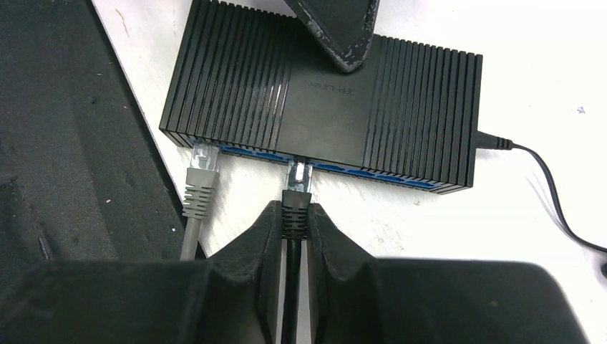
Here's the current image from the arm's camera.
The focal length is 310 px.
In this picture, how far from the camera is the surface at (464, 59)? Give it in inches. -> 5.8
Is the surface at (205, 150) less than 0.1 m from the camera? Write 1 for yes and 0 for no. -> 0
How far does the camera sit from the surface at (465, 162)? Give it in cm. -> 13.9
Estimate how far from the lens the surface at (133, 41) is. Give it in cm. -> 16.4
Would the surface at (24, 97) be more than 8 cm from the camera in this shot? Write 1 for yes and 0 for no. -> 1
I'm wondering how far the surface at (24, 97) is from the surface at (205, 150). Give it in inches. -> 3.9
